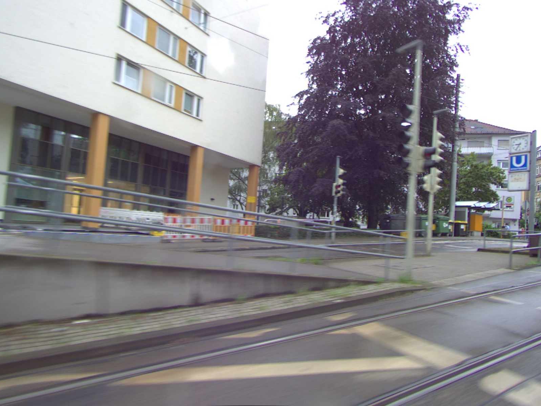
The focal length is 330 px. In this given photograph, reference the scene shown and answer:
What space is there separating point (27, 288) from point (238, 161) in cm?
2119

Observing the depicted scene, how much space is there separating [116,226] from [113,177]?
4.08 metres

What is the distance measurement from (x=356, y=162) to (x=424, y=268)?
13.5m

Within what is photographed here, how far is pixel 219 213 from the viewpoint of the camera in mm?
27282

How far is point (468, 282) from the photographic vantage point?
8.04 m

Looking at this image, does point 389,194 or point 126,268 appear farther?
point 389,194

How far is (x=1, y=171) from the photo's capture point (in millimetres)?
14372

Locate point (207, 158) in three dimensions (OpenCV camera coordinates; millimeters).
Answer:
(-4509, -2995, 23434)

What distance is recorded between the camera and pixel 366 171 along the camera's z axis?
22.4 meters

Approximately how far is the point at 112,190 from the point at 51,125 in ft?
23.8

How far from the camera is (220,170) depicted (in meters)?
27.2

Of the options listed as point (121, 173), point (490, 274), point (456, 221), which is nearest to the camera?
point (490, 274)

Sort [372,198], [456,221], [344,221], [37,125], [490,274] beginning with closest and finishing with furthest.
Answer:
[490,274] < [37,125] < [372,198] < [456,221] < [344,221]

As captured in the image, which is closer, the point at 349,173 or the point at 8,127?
the point at 8,127

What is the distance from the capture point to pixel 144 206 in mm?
21424

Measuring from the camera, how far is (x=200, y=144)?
20948mm

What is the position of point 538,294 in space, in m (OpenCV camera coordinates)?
(5.36, 1.76, 6.99)

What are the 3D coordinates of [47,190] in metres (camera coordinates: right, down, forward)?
(-11.66, -0.64, 16.80)

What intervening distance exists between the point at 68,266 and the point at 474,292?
766cm

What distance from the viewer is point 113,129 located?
54.3 feet

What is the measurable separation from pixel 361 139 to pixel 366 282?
773 inches

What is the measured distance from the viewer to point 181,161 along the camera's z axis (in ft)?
82.2

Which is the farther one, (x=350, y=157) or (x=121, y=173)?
(x=350, y=157)
